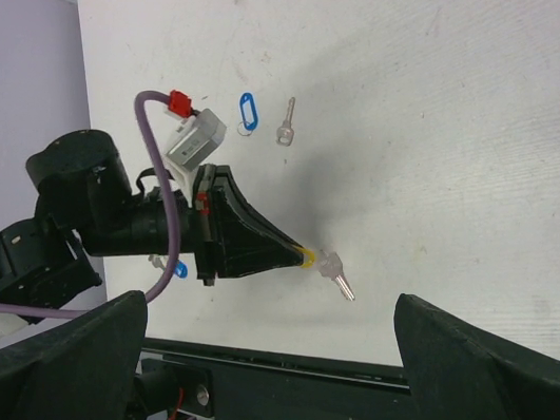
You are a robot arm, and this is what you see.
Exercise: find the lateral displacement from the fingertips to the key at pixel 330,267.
2.3 in right
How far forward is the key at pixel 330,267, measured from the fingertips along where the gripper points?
7.1 in
